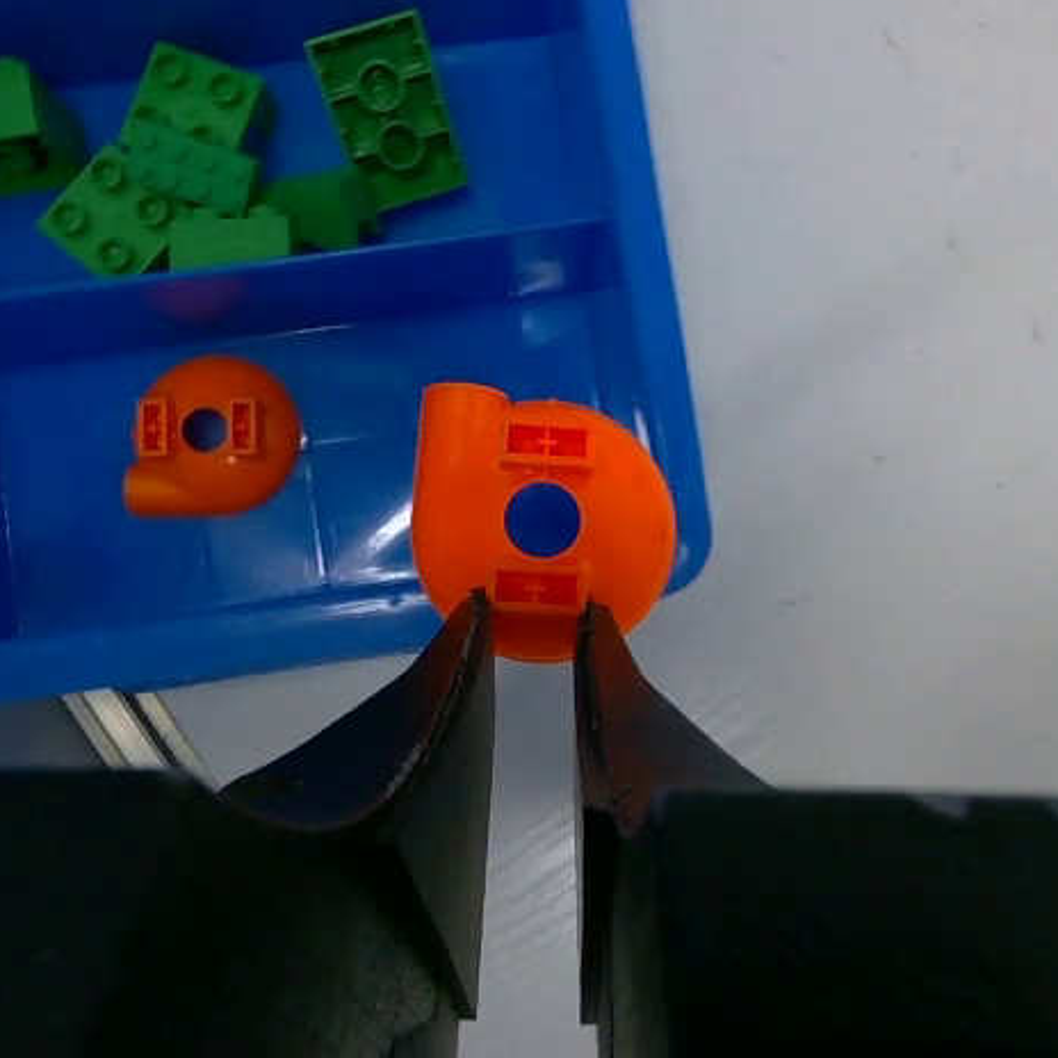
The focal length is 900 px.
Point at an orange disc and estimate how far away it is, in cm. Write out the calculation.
Location: (543, 509)
Edge pixels: (414, 514), (675, 539)
Size in pixels = √((675 - 414)² + (539 - 514)²) = 262 px
Physical size ≈ 4.6 cm
Distance from the camera = focal length × physical size / size in pixels = 900 × 4.6 / 262 = 15.8 cm
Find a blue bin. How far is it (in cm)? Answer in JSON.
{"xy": [7, 580], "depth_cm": 25.5}
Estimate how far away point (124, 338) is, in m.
0.249
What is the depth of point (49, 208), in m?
0.242
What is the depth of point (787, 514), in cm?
27.8
